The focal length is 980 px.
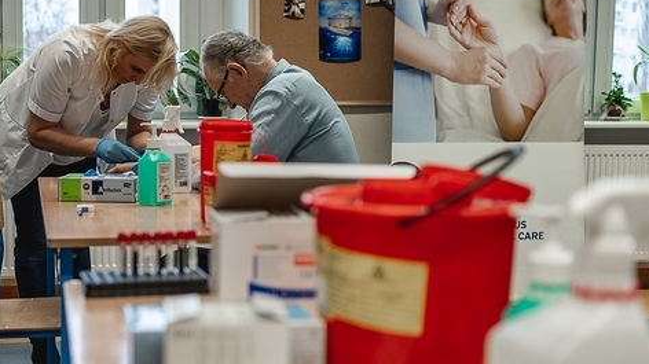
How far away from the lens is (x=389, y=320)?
3.29 feet

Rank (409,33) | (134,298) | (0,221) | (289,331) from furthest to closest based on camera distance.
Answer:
(409,33), (0,221), (134,298), (289,331)

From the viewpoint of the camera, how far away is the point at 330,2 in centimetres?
428

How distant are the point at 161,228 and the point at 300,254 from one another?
102 centimetres

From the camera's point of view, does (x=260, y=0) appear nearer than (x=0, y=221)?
No

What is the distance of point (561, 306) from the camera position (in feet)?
2.56

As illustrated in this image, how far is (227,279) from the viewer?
3.94ft

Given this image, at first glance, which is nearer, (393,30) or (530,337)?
(530,337)

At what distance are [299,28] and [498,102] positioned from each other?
93 cm

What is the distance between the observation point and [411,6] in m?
4.17

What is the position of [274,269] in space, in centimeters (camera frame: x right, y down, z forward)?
(-6, 11, 119)

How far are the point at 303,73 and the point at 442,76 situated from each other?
4.77 feet

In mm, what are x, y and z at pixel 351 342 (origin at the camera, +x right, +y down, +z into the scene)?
(28, 169, 1037)

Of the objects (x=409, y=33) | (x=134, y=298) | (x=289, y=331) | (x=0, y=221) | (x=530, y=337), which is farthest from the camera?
(x=409, y=33)

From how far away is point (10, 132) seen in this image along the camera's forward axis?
10.7 feet

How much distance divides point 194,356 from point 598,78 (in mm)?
4628

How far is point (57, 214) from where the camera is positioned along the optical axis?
2374 millimetres

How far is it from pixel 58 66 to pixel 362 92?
5.47 feet

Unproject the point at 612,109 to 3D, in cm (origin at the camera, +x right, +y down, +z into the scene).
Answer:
(147, -37, 507)

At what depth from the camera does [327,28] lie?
14.1ft

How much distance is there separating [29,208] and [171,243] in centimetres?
196

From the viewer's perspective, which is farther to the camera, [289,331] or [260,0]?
[260,0]

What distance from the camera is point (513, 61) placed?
14.2 ft
